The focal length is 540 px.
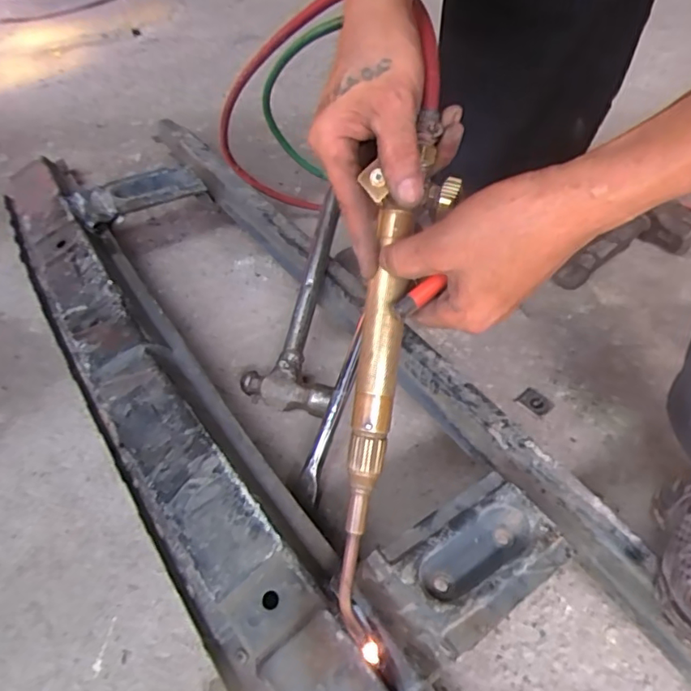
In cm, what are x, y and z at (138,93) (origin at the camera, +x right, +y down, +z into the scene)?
(-49.3, -59.9, 128.2)

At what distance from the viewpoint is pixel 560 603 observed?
50.3 centimetres

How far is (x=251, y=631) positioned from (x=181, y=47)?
1551mm

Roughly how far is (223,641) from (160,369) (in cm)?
26.4

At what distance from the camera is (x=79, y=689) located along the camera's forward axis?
0.47 meters

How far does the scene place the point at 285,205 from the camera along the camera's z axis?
0.90m

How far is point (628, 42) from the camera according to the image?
1.719 ft

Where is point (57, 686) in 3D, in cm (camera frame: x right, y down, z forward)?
(-25.1, 29.7, 47.0)

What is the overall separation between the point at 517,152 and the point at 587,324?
0.31 m

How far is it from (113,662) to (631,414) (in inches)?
23.89

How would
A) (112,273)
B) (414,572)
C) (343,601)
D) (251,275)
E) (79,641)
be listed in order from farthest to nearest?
(251,275)
(112,273)
(79,641)
(414,572)
(343,601)

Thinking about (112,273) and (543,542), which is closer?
(543,542)

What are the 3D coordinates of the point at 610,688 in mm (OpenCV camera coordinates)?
(225, 291, 457)

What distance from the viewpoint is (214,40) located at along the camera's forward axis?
1538mm

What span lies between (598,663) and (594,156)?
43.7 cm

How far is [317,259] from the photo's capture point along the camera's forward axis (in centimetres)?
68.1

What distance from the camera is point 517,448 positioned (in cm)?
52.0

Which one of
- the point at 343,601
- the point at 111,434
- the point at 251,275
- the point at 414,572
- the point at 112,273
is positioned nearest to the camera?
the point at 343,601

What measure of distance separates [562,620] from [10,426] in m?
0.64

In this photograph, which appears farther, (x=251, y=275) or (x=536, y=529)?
(x=251, y=275)

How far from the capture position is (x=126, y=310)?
618mm

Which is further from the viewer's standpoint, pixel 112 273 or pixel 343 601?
pixel 112 273

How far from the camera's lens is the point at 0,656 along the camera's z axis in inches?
19.14
